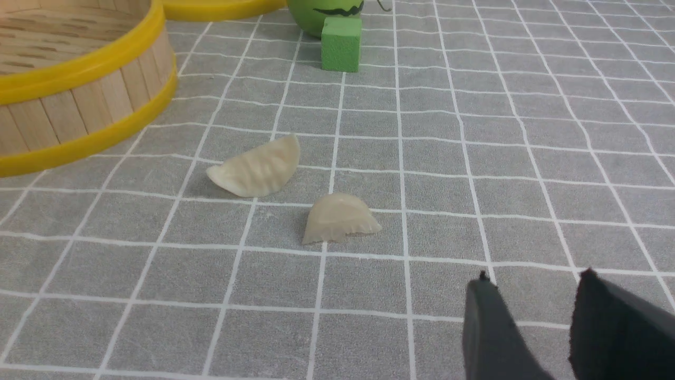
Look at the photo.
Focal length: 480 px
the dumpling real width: 41 millimetres.
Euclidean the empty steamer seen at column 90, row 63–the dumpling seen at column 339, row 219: 189 millimetres.
